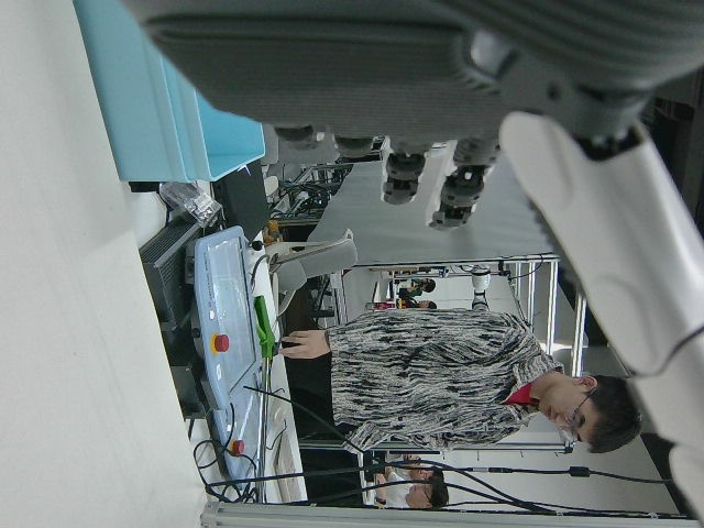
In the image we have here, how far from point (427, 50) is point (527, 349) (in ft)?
6.237

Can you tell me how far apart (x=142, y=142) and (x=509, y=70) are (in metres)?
0.613

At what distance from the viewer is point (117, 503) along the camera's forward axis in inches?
24.12

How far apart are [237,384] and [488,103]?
91.4 centimetres

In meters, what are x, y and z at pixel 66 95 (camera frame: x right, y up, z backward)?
(-0.313, 0.182, -0.553)

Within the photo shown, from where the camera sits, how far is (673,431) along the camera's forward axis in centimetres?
17.5

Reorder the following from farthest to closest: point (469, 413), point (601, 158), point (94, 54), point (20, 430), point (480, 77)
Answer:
1. point (469, 413)
2. point (94, 54)
3. point (20, 430)
4. point (601, 158)
5. point (480, 77)

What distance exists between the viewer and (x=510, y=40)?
0.086 metres

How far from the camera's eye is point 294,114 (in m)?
0.112

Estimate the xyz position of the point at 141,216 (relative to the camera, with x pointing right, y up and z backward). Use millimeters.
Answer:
(-345, 74, -825)

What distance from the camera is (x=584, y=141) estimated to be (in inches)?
5.11

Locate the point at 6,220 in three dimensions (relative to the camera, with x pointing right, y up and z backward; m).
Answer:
(-0.322, 0.038, -0.469)

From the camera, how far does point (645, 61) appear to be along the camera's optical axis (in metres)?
0.080

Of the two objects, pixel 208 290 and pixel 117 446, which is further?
pixel 208 290

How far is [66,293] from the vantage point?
21.34 inches

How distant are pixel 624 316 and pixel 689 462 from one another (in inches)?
2.36

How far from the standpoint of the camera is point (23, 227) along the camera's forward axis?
1.604ft

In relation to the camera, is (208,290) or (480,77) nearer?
(480,77)

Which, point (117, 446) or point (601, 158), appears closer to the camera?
point (601, 158)

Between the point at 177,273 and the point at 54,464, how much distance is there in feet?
1.153

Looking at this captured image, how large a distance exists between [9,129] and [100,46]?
0.556 ft

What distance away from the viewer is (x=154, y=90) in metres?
0.595

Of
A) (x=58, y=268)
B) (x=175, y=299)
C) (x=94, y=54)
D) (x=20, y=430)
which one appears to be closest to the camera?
(x=20, y=430)
